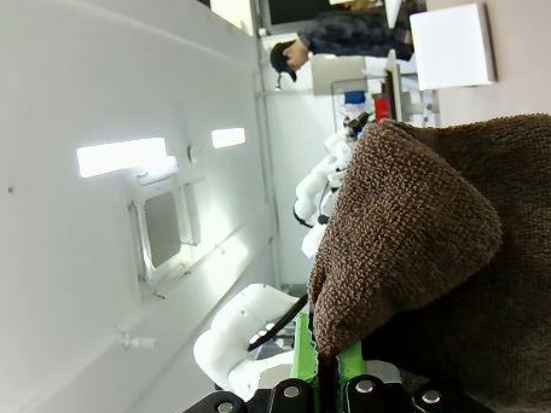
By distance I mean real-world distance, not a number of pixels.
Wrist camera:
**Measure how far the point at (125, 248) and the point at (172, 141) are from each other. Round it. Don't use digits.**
one hundred eighteen centimetres

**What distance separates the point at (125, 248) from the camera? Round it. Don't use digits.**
two hundred eighty-nine centimetres

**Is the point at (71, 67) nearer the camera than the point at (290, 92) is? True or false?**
true

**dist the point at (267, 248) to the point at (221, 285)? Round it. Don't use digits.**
one hundred fifty-two centimetres

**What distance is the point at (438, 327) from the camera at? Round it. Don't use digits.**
thirteen centimetres

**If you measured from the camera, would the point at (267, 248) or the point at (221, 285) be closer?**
the point at (221, 285)

